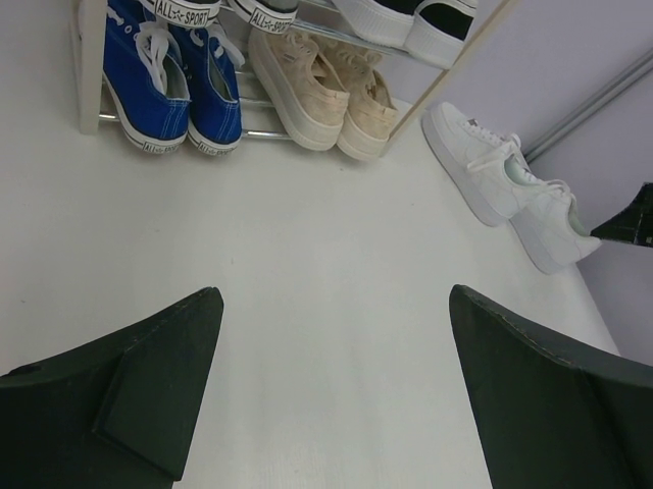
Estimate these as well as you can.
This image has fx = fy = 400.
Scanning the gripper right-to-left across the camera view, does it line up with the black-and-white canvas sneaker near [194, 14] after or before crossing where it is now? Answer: After
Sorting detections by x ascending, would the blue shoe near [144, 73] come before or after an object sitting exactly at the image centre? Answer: Before
